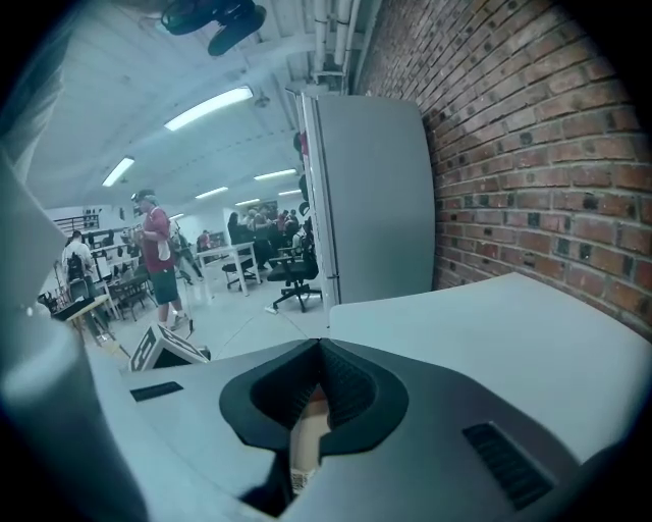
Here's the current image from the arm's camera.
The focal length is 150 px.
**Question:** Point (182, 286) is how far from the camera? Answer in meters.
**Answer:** 2.632

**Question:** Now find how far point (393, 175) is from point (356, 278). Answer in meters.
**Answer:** 0.477

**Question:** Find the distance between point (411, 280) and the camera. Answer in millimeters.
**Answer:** 685

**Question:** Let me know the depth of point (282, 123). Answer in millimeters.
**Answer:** 2144

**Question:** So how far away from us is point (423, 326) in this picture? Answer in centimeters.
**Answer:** 22.8

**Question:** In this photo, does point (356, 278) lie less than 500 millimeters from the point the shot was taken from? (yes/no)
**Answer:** No.

